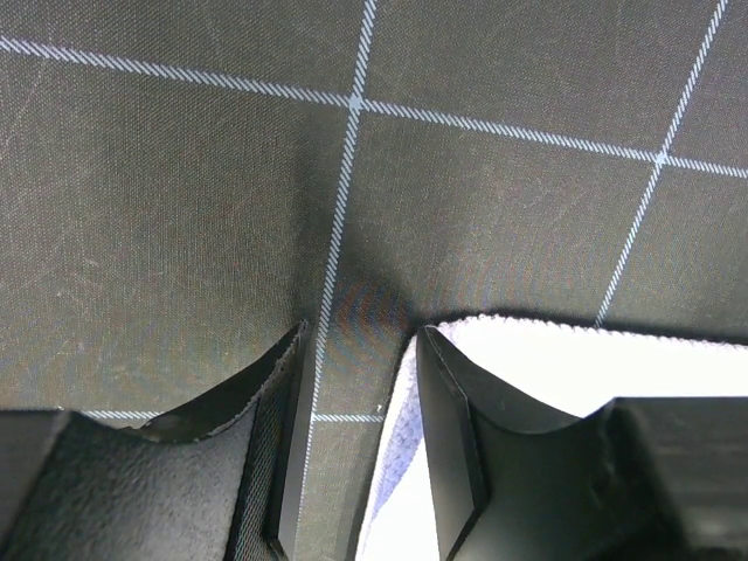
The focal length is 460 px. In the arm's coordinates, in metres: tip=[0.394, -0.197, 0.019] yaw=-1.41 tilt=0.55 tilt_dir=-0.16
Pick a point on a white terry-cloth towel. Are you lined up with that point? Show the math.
White terry-cloth towel: at (573, 368)
Where the gripper would land: (360, 328)
Gap right in the image ≈ 0.080 m
Gap up in the image ≈ -0.022 m
Image right, in the arm's axes = (cos(yaw), sin(yaw)) = (cos(-1.41), sin(-1.41)) = (0.160, -0.987)
Image up, in the arm's axes = (-sin(yaw), cos(yaw)) = (0.987, 0.160)
Move = gap right · image right + gap up · image up = 0.080 · (0.160, -0.987) + (-0.022) · (0.987, 0.160) = (-0.009, -0.082) m
Goal = tip + move = (0.394, -0.197) + (-0.009, -0.082) = (0.385, -0.279) m
Length of the move = √((-0.009)² + (-0.082)²) = 0.082 m
Lined up (within 0.02 m)? 0.082 ≥ 0.02, so no
